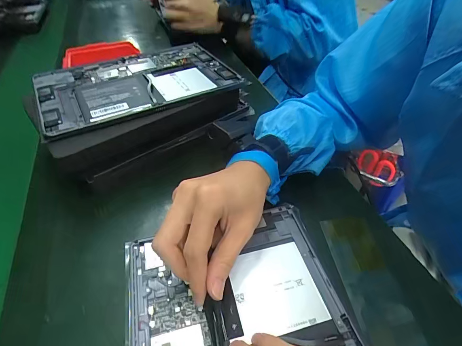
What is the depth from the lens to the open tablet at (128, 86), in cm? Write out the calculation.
Edges: (39, 130), (240, 75)
Physical size across the line of sight ≈ 29.7 cm
Size in the image = √((240 − 39)² + (130 − 75)²) = 208 px
Focal length ≈ 280 px
Distance from the camera = focal length × physical size / size in the image = 280 × 29.7 / 208 = 40.0 cm
